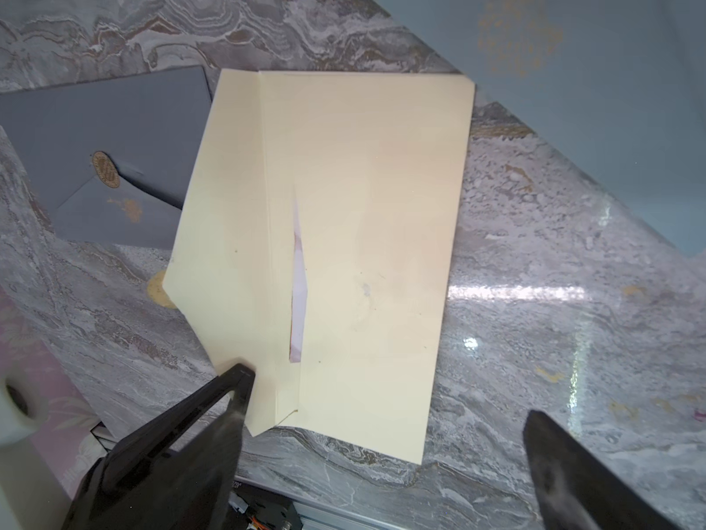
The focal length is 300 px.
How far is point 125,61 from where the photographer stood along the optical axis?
0.19 m

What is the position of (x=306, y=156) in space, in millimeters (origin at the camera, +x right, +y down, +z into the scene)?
(-25, -57, 168)

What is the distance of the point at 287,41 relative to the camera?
0.15 metres

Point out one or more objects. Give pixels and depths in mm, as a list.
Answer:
- dark grey envelope [92, 137]: 228 mm
- paler blue-grey envelope [643, 114]: 103 mm

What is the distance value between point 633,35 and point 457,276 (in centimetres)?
11.4

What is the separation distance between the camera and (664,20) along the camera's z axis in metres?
0.09

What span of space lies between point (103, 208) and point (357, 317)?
0.22 m

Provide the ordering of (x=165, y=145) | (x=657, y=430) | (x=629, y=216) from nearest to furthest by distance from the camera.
(x=629, y=216), (x=657, y=430), (x=165, y=145)

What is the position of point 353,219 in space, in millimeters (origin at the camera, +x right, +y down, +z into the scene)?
(1, -25, 172)

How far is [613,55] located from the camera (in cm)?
9.9

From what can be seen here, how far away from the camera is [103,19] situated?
18.5cm

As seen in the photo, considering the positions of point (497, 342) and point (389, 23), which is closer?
point (389, 23)

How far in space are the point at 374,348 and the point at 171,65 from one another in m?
0.20

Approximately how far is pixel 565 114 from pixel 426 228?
0.07m

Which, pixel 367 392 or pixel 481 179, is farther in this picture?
pixel 367 392

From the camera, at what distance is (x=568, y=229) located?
0.426 feet

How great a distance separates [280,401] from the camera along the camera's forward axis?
0.25 metres

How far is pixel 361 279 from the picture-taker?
18.8 centimetres
